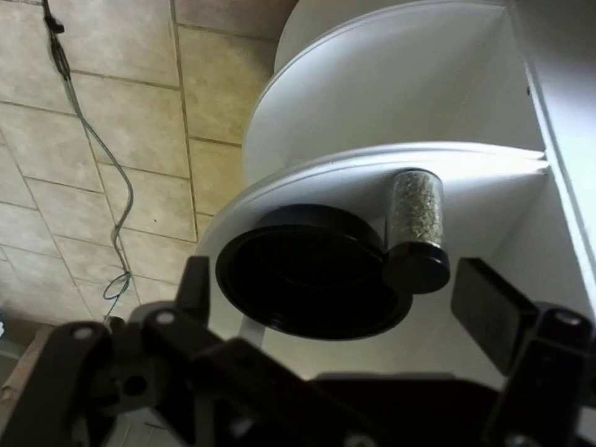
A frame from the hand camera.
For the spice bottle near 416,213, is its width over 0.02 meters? Yes.
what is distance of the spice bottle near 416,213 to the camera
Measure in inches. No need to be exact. 13 inches.
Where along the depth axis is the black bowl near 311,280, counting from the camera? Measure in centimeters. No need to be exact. 49 centimeters.
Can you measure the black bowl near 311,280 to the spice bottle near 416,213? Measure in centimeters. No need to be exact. 19 centimeters.
